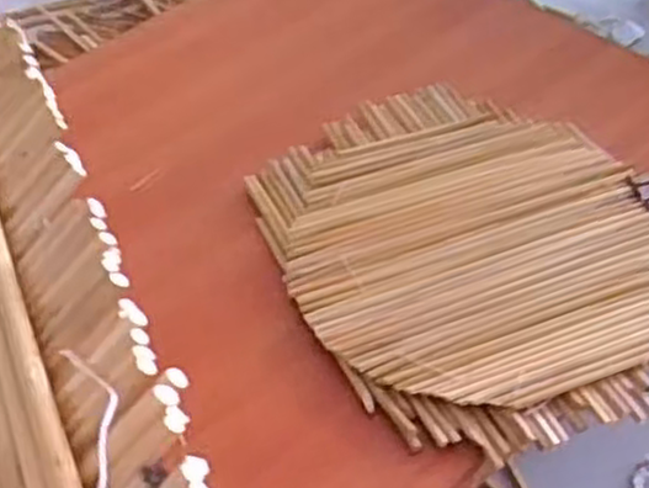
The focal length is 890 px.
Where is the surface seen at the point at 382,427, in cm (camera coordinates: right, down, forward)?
(4.6, 14.6, 70.1)

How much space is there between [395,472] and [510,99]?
46.8 centimetres

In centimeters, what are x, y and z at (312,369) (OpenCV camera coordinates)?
(-1.0, 10.7, 75.8)

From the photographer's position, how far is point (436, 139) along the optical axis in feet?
2.837

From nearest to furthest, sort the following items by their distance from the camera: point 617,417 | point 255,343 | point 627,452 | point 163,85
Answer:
1. point 617,417
2. point 255,343
3. point 627,452
4. point 163,85

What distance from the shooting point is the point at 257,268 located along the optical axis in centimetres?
85.8

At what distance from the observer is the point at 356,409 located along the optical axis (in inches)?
28.18

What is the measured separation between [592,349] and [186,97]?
1.817 ft

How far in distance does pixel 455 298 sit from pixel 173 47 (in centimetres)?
54.4

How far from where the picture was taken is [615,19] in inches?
54.51

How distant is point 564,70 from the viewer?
0.961 metres

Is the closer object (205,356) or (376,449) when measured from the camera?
(376,449)

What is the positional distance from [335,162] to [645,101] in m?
0.335

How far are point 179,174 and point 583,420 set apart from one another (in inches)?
19.64

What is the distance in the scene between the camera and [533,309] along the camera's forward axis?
74.6cm

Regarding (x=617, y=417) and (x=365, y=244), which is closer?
(x=617, y=417)

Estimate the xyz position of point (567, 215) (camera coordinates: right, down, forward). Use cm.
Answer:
(22.2, -2.6, 80.7)

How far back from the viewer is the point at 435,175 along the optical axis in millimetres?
838

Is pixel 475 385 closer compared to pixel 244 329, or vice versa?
pixel 475 385

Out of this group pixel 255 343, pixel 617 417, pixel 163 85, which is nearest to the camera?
pixel 617 417

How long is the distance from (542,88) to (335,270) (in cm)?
34.2

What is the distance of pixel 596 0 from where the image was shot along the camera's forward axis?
1455 millimetres

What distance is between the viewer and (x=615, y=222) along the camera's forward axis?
79.7 centimetres
